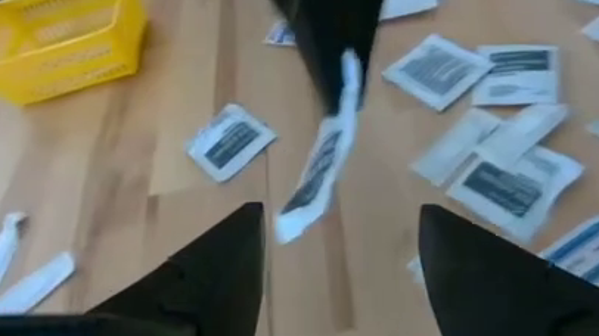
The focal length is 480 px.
Is the point at (2, 277) less than 180 mm out from the lens?
=> No.
Let me know the depth of the point at (62, 103).
=> 423 mm.
How far are the point at (362, 146) and the point at (310, 291) from each other?
=> 98 mm.
I need to know: is the point at (556, 292) over 100 mm from the camera?
=> No.
